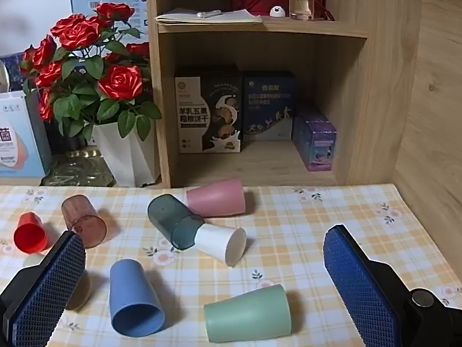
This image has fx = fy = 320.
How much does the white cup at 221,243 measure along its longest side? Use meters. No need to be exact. roughly 0.09 meters
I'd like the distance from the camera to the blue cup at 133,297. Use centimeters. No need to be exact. roughly 37 centimeters
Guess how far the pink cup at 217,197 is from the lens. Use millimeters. roughly 600 millimeters
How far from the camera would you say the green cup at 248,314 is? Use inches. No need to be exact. roughly 14 inches
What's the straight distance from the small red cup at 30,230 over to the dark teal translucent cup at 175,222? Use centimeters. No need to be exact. roughly 29 centimeters
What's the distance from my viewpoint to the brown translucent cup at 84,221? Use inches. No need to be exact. roughly 21 inches
